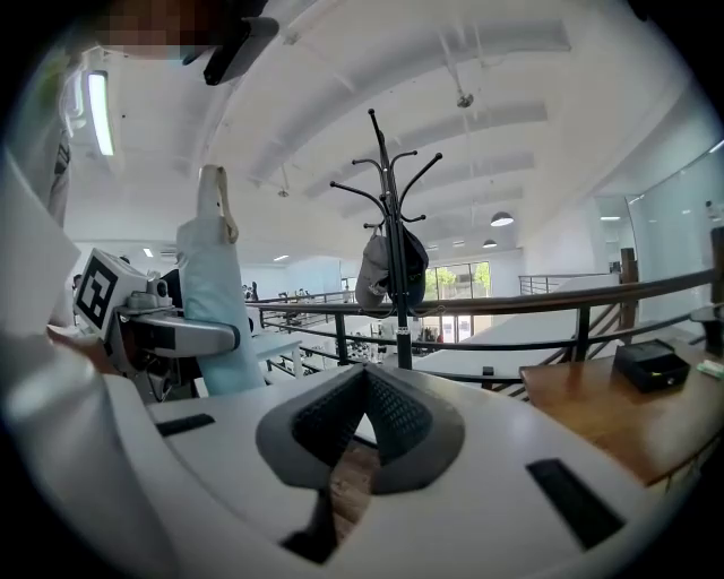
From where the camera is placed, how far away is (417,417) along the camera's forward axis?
0.065m

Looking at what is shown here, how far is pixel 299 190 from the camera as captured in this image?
152.68 inches

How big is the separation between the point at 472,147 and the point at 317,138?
123.93 inches

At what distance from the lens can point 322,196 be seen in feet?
14.001

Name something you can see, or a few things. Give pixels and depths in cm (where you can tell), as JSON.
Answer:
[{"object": "wooden worktop", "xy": [611, 407]}, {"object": "dark metal railing", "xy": [510, 303], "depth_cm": 54.8}]

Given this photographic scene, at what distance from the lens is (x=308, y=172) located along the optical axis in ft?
10.929

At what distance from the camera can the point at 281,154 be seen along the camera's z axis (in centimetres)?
265.4

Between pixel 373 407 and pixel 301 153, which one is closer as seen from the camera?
pixel 373 407

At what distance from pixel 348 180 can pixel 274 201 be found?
6.989ft

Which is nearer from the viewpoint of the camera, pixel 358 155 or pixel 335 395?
pixel 335 395

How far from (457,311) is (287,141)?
12.141 feet

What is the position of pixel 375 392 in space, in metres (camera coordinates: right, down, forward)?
(0.007, 0.065, 0.094)

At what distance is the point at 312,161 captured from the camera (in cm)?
303.3

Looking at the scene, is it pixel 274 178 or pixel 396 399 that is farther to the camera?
pixel 274 178

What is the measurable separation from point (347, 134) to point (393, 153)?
3.486 feet

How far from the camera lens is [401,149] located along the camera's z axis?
9.656 feet

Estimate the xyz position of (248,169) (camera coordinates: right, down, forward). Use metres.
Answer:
(-2.442, -2.479, 2.775)

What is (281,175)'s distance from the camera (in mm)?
3225
